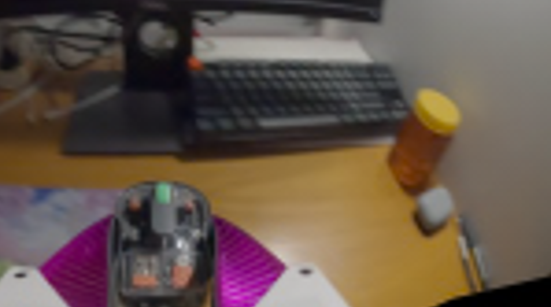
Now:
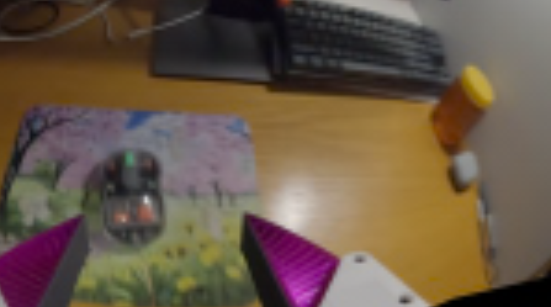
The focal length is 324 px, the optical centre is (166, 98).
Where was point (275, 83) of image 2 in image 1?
[186, 152]
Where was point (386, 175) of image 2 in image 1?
[323, 236]
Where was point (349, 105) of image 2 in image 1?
[277, 165]
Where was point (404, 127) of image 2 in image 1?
[350, 178]
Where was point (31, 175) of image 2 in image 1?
out of view
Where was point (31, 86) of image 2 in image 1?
out of view
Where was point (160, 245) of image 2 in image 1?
out of view
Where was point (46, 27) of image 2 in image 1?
out of view
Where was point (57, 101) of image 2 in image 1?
out of view
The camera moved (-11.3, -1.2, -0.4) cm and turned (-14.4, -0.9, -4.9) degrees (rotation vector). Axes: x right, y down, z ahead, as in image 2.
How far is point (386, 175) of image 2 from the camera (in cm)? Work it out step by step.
Same point in image 1: (323, 236)
Lens distortion: too large to triangulate
Depth by eye ~ 33.2 cm
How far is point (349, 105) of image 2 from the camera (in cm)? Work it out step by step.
Same point in image 1: (277, 165)
Lens distortion: too large to triangulate
Depth by eye ~ 40.4 cm
